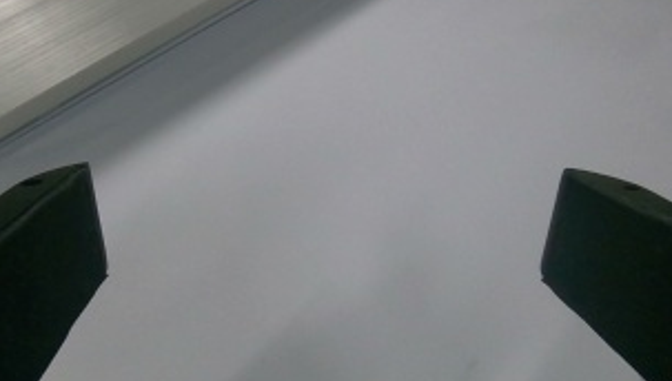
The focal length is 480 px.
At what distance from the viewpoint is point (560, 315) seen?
159mm

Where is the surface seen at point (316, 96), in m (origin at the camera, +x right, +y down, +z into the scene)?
(-0.010, -0.042, 0.218)

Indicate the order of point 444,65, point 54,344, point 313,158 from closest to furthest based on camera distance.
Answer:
1. point 54,344
2. point 313,158
3. point 444,65

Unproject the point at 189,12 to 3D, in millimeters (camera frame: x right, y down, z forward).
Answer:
(-72, -87, 230)

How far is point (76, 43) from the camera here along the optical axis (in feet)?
0.706

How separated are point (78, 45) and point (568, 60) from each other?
229mm

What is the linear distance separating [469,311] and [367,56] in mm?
132

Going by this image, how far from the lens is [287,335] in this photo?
0.496ft

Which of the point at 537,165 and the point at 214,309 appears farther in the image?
the point at 537,165

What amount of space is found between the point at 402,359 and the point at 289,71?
141 millimetres

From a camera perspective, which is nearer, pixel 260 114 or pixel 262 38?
pixel 260 114

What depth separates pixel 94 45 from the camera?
0.701 feet

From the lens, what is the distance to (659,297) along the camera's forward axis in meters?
0.071

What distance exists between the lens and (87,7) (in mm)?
232

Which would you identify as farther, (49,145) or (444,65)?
(444,65)

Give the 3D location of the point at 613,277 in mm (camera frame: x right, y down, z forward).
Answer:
(43, 14, 78)

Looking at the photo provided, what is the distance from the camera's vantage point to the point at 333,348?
0.149 m

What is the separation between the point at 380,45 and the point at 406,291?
13.1 cm

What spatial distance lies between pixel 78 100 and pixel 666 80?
0.265m

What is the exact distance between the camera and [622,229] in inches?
3.00

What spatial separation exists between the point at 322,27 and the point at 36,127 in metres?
0.145

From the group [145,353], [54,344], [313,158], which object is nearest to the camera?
[54,344]

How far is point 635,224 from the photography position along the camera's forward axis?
2.93 inches
